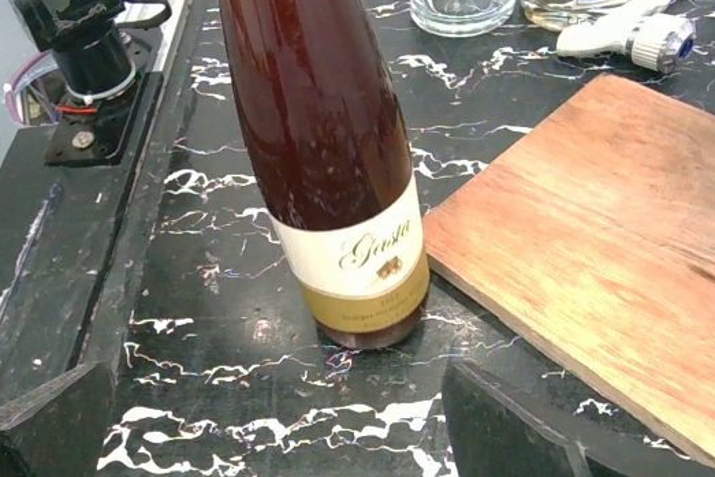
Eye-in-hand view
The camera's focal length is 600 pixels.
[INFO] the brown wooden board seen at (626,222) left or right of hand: Right.
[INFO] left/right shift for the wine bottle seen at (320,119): Right by 2 centimeters.
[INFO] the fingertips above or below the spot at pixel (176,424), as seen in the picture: Above.
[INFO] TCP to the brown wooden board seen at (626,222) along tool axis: 19 centimeters.
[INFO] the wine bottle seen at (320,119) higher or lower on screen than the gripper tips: Higher.
